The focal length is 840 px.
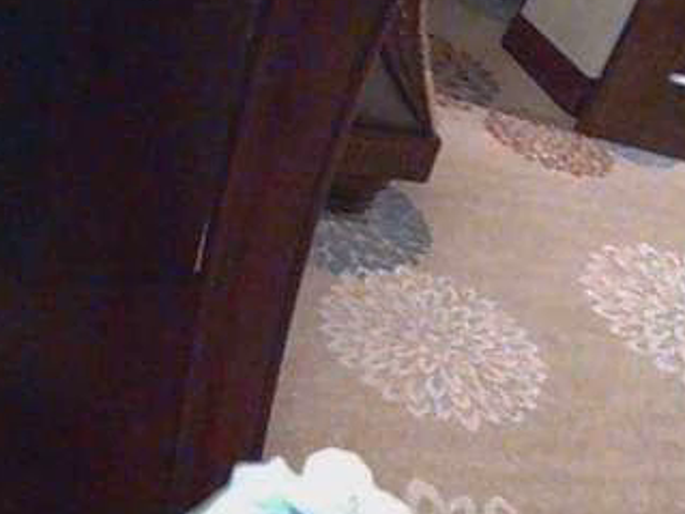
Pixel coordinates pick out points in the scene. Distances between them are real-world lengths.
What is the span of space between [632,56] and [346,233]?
0.917 m

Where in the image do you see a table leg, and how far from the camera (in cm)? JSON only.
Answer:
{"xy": [303, 151], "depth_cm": 51.9}

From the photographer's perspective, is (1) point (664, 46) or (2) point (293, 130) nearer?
(2) point (293, 130)

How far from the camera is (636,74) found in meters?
1.912

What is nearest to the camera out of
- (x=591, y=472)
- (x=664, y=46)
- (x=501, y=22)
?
(x=591, y=472)

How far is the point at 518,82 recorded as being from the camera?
7.008ft

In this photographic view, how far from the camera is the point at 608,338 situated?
1290mm

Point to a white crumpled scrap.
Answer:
(293, 491)

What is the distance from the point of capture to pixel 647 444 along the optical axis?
110.5 centimetres

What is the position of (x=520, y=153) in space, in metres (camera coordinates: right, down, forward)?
(0.364, -0.208, 1.787)

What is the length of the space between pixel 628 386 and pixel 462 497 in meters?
0.390

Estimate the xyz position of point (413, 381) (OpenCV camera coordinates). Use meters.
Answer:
(0.090, 0.160, 1.074)

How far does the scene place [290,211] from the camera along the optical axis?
1.775 ft

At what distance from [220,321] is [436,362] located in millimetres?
597

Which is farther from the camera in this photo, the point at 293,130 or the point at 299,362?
the point at 299,362

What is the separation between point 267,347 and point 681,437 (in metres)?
0.769

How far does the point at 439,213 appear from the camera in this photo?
146.4 centimetres

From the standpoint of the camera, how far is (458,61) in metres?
2.132

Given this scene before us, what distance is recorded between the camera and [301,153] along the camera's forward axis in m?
0.520
